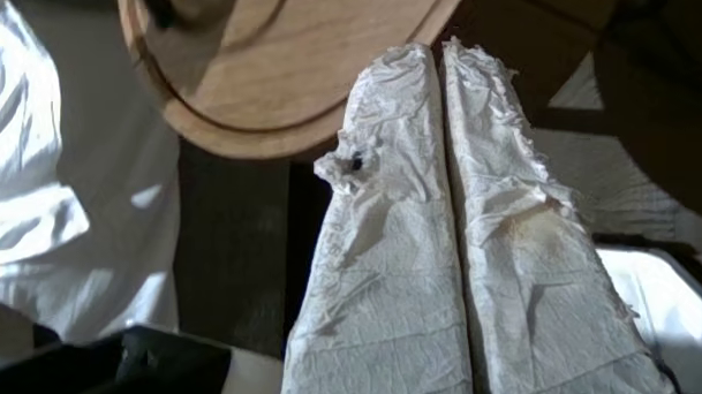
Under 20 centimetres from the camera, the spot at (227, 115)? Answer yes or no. No.
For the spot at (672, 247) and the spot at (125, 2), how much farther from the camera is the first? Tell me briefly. About 29.8 centimetres.
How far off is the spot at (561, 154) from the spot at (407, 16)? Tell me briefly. approx 65.3 centimetres
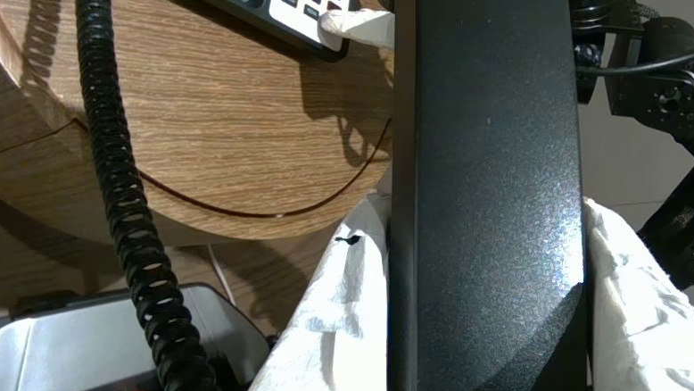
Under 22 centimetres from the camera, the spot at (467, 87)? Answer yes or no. Yes.
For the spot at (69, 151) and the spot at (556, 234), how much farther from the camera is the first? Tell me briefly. About 26.4 centimetres.
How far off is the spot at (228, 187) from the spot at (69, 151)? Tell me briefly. approx 11.3 centimetres
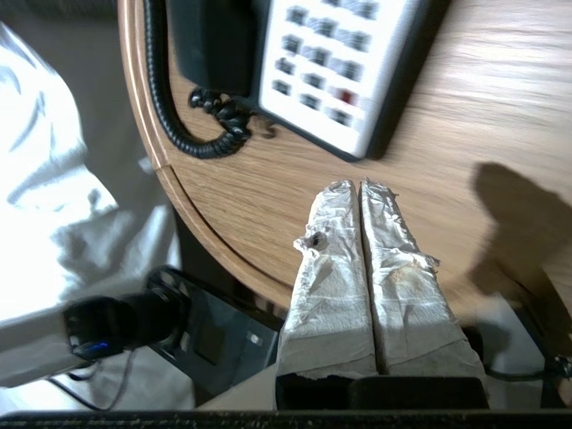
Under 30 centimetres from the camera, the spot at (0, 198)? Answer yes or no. No.
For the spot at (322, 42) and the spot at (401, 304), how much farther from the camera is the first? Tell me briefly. About 11.3 centimetres.
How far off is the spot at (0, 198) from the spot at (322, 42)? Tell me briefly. approx 59.9 centimetres
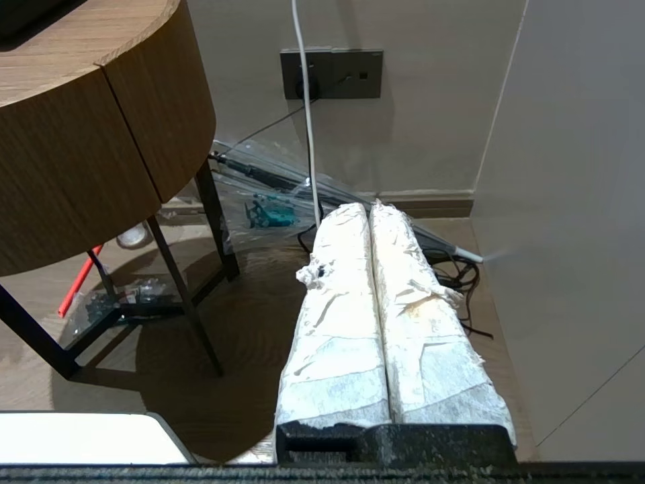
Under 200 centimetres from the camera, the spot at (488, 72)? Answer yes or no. Yes.
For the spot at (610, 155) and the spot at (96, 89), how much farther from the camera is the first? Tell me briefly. About 12.4 centimetres.
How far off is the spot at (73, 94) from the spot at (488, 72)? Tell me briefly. approx 65.0 centimetres
